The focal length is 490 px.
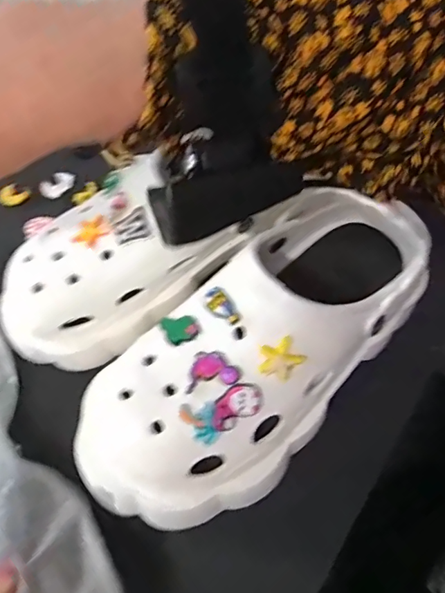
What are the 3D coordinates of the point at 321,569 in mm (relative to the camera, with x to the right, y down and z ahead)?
(63, 171, 326)

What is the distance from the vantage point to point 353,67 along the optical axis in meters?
0.19

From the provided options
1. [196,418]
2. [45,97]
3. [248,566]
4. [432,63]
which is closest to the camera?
[45,97]

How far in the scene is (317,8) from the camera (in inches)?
7.10

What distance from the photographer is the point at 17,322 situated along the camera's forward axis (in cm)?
34.1

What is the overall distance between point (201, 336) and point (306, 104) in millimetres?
150

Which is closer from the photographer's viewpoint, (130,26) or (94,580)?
(130,26)

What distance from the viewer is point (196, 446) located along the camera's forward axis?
0.935ft

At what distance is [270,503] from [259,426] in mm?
83

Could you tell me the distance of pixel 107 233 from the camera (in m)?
0.33

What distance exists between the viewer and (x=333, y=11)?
182 mm

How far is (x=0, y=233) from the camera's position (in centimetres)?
45.5

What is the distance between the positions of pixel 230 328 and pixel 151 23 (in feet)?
0.56

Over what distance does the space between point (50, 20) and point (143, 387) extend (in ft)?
0.64

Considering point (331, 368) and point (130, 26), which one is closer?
point (130, 26)

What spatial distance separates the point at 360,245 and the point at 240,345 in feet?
0.43

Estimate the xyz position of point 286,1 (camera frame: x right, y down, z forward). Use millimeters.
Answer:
(25, -113, 178)

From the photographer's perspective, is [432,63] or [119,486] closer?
[432,63]

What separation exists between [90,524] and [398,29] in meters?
0.32

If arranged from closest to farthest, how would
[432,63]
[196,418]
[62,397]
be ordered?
[432,63] → [196,418] → [62,397]

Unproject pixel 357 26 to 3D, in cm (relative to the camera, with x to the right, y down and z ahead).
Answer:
(5.3, -10.5, 18.1)

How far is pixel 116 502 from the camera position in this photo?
0.30m

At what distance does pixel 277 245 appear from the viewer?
33.7cm
